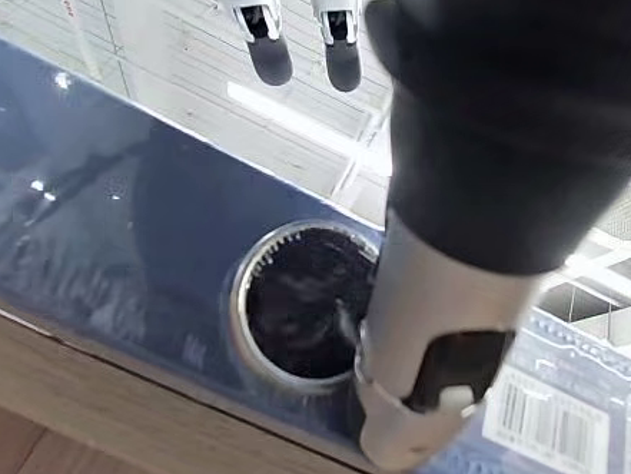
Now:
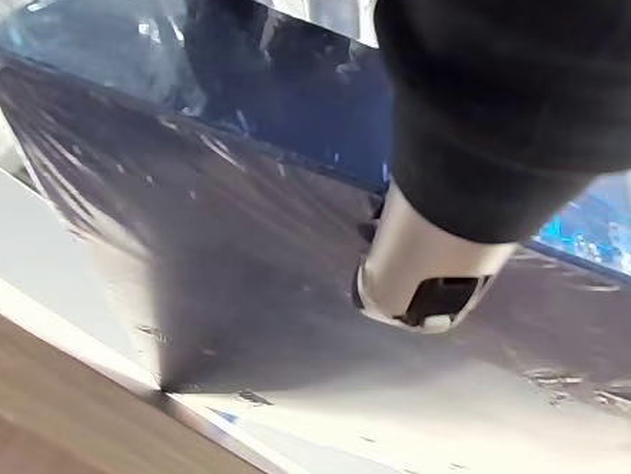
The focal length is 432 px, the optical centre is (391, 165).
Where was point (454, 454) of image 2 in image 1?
out of view
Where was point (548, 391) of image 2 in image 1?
out of view
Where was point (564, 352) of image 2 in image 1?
out of view
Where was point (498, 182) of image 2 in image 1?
on the gripper
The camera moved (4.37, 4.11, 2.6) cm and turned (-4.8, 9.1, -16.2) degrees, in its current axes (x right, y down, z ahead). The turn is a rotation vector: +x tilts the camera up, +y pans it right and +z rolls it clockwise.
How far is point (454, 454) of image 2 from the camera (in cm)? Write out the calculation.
Match in image 1: out of view, so can't triangulate
Estimated depth ≈ 19.5 cm
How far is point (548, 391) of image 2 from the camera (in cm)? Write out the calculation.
Match in image 1: out of view, so can't triangulate
Estimated depth ≈ 13.7 cm
